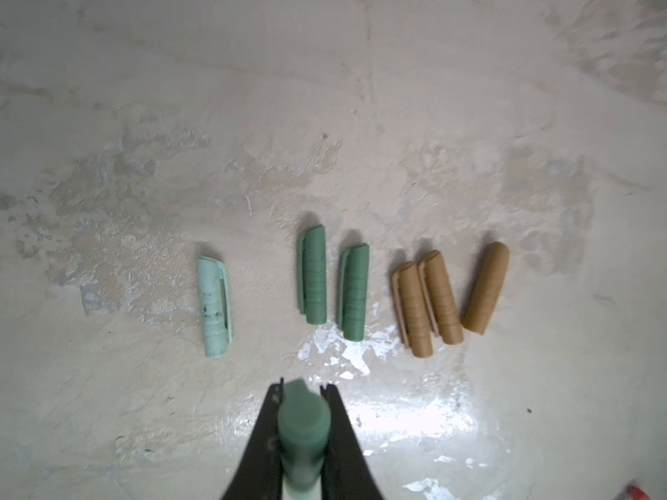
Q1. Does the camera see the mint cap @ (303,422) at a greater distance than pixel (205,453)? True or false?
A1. false

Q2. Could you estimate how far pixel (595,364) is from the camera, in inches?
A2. ~9.0 in

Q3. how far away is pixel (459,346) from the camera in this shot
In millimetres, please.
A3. ~208 mm

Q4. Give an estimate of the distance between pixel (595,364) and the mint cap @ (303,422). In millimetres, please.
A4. ~259 mm

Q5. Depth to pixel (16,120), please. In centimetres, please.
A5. ~14.5 cm

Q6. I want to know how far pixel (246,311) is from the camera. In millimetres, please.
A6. ~178 mm

